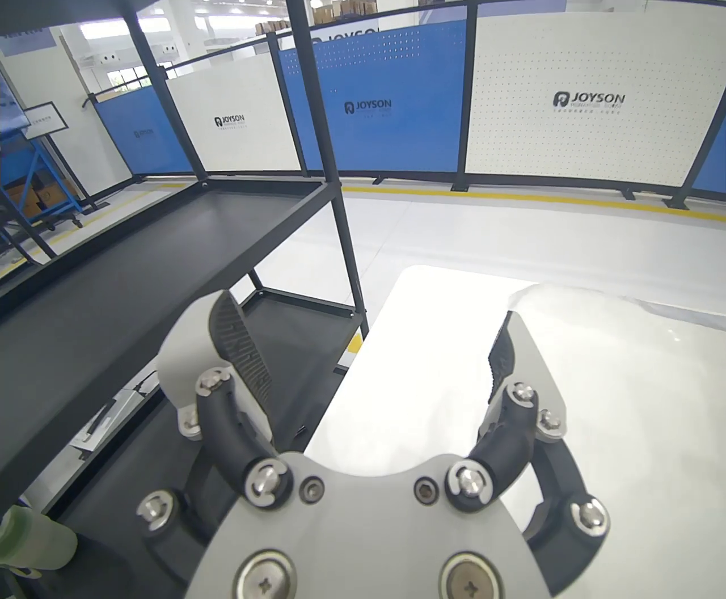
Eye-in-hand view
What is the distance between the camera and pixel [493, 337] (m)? 0.34 m
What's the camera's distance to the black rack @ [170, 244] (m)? 0.43 m
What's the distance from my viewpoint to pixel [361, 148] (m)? 2.34 m
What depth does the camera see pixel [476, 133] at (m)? 1.94 m
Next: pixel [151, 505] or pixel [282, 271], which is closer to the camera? pixel [151, 505]
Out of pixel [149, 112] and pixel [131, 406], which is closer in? pixel [131, 406]
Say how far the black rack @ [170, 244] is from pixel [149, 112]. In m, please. 3.68 m
